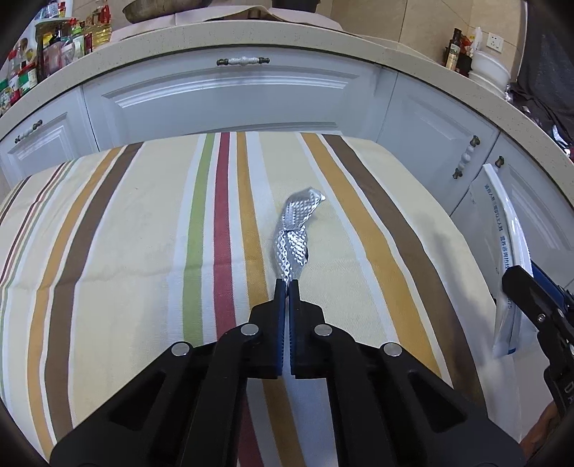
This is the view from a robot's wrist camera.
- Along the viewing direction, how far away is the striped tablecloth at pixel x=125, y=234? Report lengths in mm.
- I'd estimate 146 mm.
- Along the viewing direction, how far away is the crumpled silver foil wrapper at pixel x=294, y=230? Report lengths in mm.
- I'd estimate 150 mm.
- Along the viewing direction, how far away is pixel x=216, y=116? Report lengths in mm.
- I'd estimate 461 mm.
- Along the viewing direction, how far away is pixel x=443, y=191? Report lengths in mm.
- I'd estimate 452 mm.
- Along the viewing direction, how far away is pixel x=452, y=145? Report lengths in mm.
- I'd estimate 386 mm.
